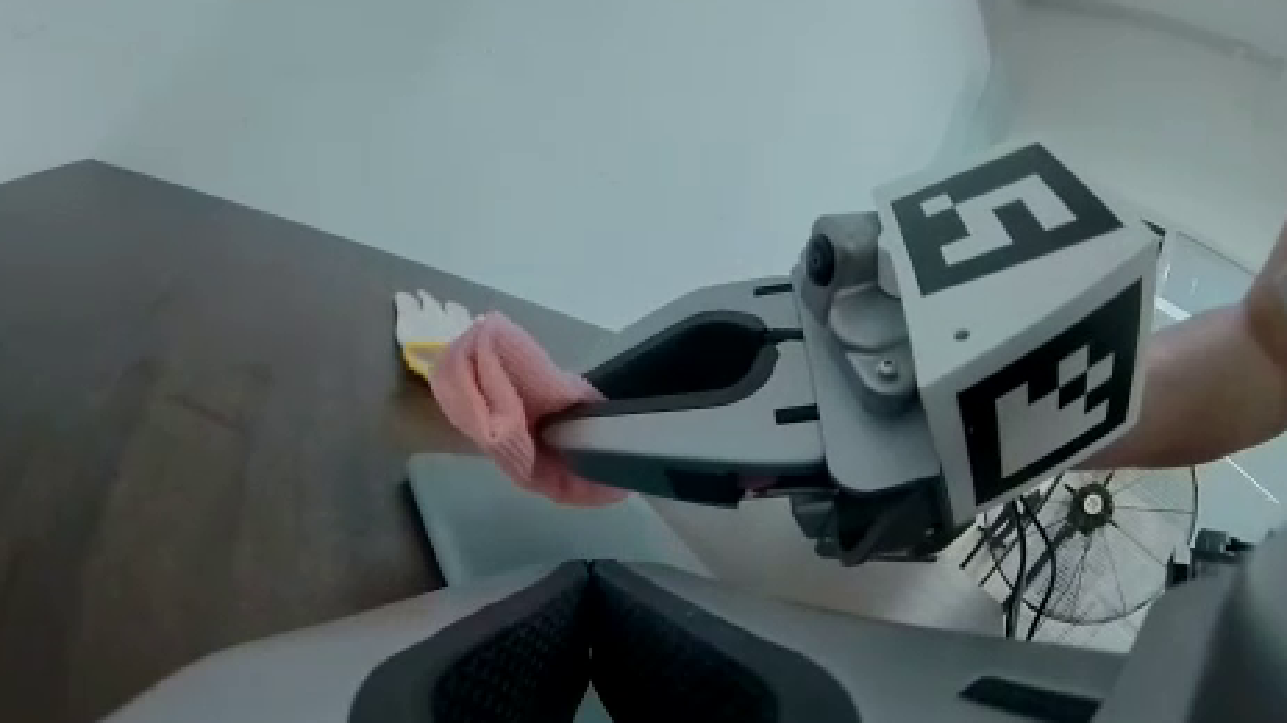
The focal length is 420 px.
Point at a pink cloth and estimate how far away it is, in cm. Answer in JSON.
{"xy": [493, 382], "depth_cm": 14.2}
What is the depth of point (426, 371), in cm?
29.1
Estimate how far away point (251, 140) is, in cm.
41.2
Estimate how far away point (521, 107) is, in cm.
56.6
